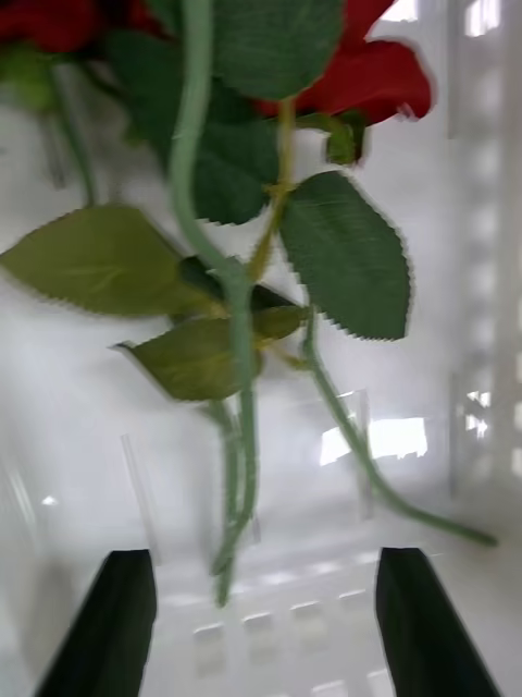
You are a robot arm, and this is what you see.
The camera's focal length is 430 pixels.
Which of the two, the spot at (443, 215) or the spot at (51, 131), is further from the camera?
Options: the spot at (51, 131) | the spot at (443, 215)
the spot at (443, 215)
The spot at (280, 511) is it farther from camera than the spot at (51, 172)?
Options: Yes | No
Yes
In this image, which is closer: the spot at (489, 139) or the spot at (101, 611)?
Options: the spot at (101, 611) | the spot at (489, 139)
the spot at (101, 611)
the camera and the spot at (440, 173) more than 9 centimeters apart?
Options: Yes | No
Yes
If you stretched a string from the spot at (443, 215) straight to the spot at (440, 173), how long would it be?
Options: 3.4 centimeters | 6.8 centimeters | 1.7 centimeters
1.7 centimeters
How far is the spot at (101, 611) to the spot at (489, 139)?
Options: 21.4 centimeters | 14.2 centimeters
21.4 centimeters
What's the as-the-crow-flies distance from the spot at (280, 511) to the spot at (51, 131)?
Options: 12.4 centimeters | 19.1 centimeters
19.1 centimeters
